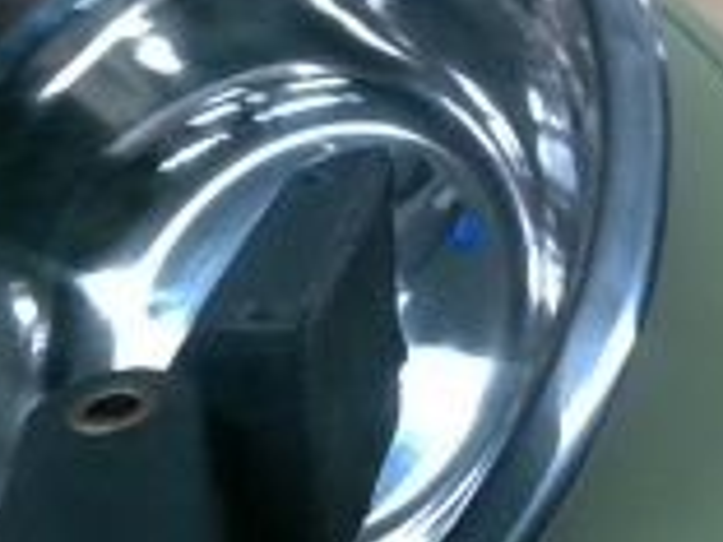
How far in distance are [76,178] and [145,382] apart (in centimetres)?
11.6

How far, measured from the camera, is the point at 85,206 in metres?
0.184

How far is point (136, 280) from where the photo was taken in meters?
0.182

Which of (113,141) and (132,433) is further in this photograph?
(113,141)

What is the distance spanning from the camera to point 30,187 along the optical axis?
0.183 meters

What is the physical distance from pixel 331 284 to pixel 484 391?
0.057 m

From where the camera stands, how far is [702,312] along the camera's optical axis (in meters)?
0.132

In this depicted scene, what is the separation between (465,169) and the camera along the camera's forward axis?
15.4cm

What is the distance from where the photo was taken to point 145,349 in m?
0.178

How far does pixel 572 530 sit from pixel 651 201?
56 mm

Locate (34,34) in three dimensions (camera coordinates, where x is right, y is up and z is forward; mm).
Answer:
(-54, 40, 177)

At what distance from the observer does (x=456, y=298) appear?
0.475 ft

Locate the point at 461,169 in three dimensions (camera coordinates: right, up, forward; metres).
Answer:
(0.016, 0.016, 0.155)

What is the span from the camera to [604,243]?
0.291 feet

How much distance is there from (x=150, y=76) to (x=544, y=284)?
8.4 cm

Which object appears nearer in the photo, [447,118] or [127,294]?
[447,118]

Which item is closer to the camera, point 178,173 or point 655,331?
point 655,331

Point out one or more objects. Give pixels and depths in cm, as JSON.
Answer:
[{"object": "steel bowl", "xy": [132, 145], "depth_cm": 18.2}]
